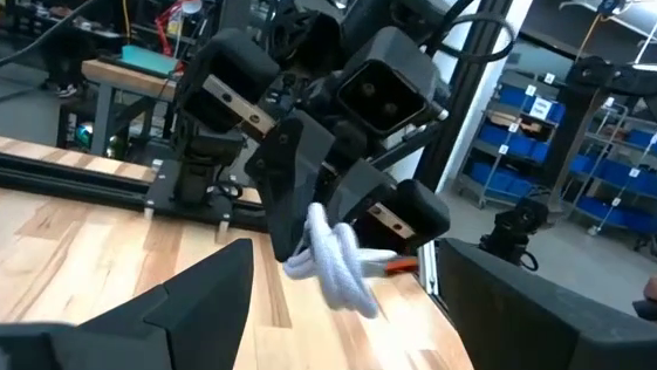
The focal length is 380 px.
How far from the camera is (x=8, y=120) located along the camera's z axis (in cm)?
275.4

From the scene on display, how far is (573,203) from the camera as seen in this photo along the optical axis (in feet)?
17.567

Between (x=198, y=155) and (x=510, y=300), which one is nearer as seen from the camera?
(x=510, y=300)

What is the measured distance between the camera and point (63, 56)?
3630mm

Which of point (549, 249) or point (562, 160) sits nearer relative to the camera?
point (562, 160)

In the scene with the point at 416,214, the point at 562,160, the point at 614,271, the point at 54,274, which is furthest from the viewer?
the point at 614,271

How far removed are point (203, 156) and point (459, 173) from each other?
5444 millimetres

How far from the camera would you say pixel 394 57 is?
8.55 inches

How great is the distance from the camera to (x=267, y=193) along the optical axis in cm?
21.8

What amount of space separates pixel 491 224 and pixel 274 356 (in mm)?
4447

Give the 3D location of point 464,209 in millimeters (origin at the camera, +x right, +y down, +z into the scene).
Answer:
(1645, 293, 4655)

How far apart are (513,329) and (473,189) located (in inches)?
217.41

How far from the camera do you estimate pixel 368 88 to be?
0.225 metres

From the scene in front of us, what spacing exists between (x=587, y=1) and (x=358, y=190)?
6.205 meters

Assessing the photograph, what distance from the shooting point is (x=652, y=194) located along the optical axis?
509.9cm

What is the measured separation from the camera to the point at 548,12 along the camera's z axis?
500.0 centimetres

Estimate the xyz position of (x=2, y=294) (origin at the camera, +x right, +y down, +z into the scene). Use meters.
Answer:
(-0.290, 0.098, 0.323)

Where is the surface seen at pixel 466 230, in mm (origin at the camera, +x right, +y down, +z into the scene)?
(1401, 459, 3895)

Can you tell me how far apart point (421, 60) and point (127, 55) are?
2023mm

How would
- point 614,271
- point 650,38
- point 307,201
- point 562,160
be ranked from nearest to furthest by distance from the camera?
point 307,201
point 562,160
point 614,271
point 650,38

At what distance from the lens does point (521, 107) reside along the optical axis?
490.5 cm

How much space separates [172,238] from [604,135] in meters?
6.131

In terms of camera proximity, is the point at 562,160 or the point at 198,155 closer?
the point at 198,155
